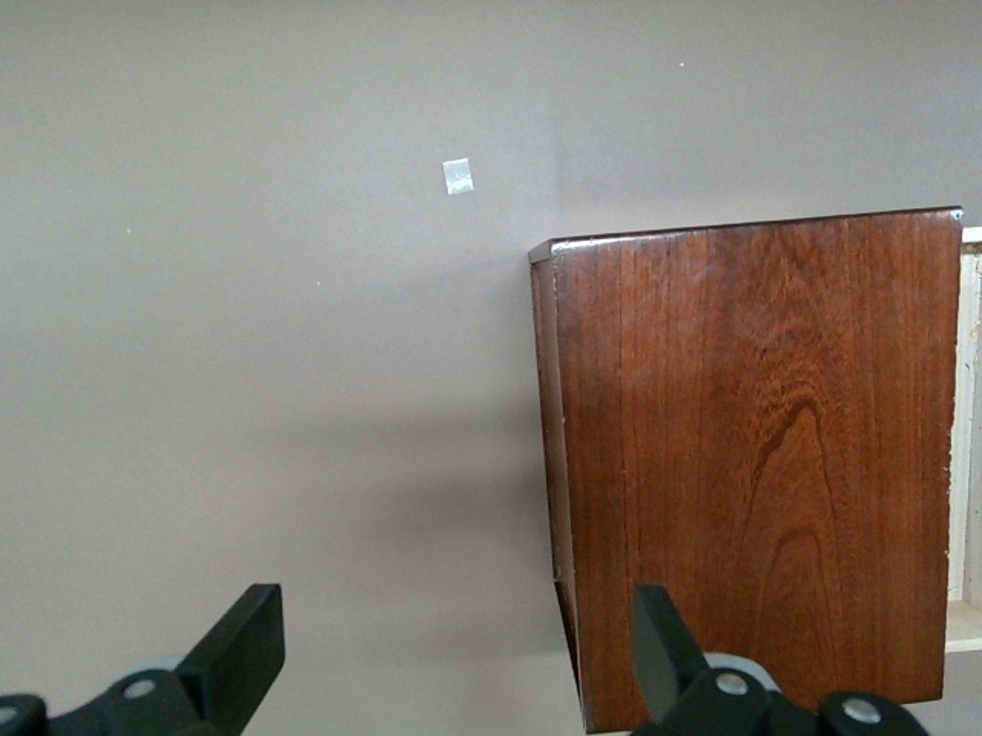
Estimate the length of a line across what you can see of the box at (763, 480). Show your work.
True size ≈ 31.5 cm
Endpoints: (743, 224), (779, 682)
Size in the image = √((779 − 743)² + (682 − 224)²) = 459 px
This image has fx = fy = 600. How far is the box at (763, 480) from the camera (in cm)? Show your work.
Depth = focal length × true size / size in the image = 600 × 31.5 / 459 = 41.2 cm
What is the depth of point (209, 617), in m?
0.621
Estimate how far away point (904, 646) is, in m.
0.409
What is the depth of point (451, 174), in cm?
55.3
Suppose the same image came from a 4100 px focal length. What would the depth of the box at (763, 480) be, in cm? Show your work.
Depth = focal length × true size / size in the image = 4100 × 31.5 / 459 = 281.4 cm
